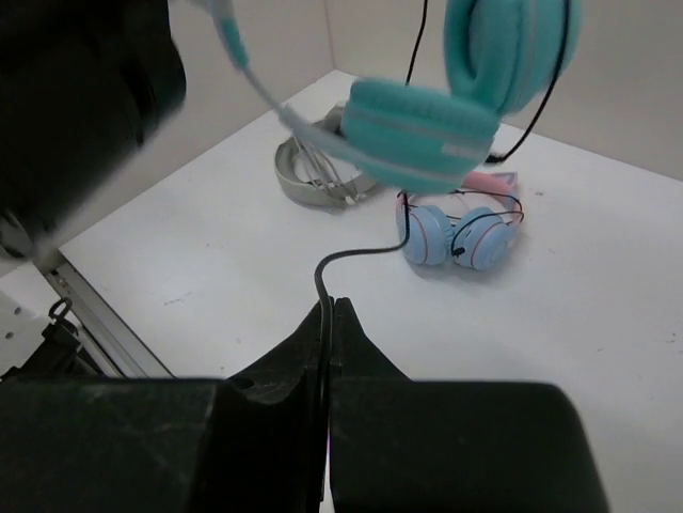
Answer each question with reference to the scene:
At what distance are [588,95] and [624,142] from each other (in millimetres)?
96

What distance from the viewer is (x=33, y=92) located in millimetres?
85

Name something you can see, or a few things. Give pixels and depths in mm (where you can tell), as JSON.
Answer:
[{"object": "teal ear cups", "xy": [422, 134], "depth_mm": 219}, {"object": "thin black cable", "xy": [358, 251]}]

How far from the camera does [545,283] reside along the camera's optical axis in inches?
21.56

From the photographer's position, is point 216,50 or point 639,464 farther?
point 216,50

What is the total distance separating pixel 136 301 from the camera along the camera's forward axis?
60.1cm

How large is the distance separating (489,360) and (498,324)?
52 millimetres

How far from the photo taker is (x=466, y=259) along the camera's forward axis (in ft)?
1.750

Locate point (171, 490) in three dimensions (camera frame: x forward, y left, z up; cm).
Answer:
(2.9, 1.2, -1.6)

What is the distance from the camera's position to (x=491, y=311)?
52.9 centimetres

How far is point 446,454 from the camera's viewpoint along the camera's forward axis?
0.098 feet

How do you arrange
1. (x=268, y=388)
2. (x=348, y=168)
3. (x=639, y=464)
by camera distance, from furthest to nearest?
1. (x=348, y=168)
2. (x=639, y=464)
3. (x=268, y=388)

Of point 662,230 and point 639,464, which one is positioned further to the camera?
point 662,230

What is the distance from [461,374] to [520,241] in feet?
0.745

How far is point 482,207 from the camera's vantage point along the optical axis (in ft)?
1.788

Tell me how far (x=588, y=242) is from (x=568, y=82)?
0.266 m

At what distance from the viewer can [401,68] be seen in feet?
2.828

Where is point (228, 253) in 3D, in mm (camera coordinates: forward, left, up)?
(642, 187, -1)
